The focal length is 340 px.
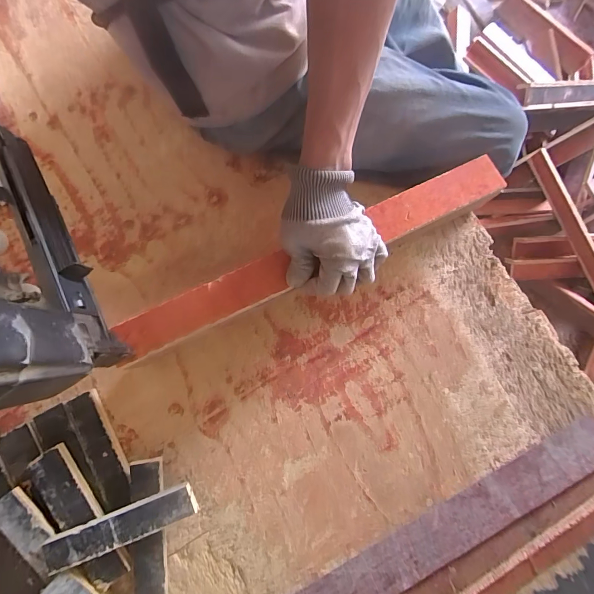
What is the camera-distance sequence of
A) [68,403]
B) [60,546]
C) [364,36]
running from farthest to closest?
1. [68,403]
2. [60,546]
3. [364,36]

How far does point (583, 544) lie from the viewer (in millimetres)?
399

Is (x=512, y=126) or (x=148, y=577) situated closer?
(x=148, y=577)

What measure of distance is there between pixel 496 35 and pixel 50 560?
166.8cm

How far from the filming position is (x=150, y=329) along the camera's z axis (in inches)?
15.46

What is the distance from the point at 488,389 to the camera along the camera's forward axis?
444mm

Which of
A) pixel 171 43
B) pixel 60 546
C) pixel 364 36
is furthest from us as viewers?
pixel 60 546

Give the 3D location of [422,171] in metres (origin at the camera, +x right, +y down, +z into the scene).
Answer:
(0.159, -0.159, 0.437)

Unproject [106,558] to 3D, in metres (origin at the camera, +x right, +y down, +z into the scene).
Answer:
(-0.212, 0.292, 0.384)

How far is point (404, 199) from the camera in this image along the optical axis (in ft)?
1.391

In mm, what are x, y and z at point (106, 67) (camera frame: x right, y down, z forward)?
(-284, -343, 514)

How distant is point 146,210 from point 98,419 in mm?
279

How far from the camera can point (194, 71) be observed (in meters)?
0.356

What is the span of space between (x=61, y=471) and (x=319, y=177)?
439 millimetres

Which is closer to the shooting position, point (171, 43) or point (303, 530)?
point (171, 43)

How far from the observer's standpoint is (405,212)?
1.378 feet

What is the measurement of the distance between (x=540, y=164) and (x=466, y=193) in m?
0.842

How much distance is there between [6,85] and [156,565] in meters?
0.683

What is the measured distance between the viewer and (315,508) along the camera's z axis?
1.359 ft

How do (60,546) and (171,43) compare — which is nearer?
(171,43)

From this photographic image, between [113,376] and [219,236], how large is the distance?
227mm

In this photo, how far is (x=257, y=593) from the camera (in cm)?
39.6

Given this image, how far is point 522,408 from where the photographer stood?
44.4 cm
